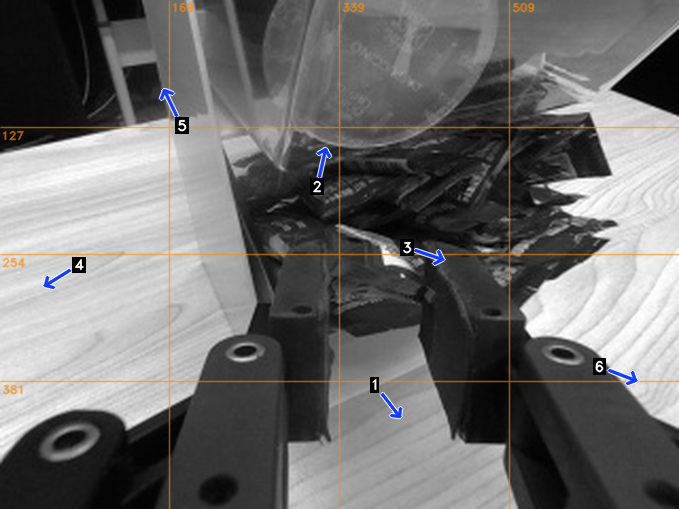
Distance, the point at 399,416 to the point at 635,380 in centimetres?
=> 12.2 cm
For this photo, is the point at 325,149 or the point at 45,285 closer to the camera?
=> The point at 325,149
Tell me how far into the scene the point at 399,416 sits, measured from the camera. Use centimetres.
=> 21.1 cm
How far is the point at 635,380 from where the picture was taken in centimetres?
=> 23.1 cm
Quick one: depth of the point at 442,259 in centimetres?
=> 9.8 cm
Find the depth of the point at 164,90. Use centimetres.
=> 20.8 cm
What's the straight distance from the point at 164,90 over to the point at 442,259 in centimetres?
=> 16.8 cm
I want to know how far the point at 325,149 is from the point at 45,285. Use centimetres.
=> 22.3 cm
